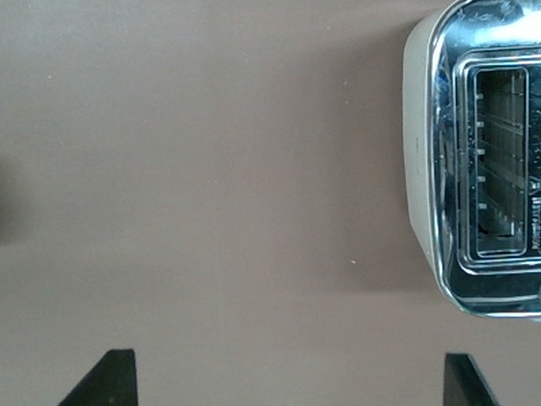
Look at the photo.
Find the gripper displacement, left-right and up-down in the camera view, that aligns it with the toaster near column 529, row 144. Answer: Slide 6.2 in right and 2.2 in up.
How far should I advance the hand so its fingertips are level with the toaster near column 529, row 144? Answer: I'd say 8.7 in.
